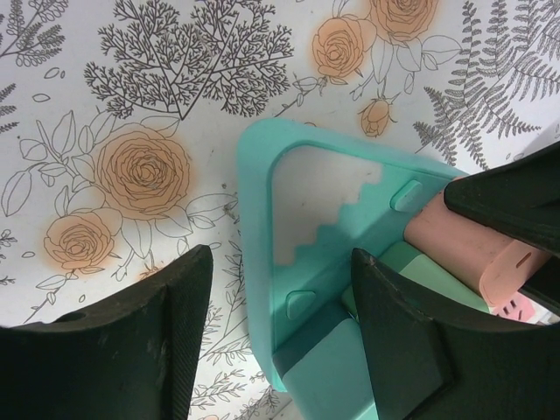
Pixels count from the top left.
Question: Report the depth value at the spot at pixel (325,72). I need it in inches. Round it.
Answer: 6 inches

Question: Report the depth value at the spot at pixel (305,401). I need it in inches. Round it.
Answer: 5 inches

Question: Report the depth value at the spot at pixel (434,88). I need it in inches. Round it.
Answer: 7 inches

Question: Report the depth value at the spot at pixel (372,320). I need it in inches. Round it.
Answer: 4 inches

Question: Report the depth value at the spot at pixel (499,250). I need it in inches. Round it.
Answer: 5 inches

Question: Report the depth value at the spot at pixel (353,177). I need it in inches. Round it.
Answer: 5 inches

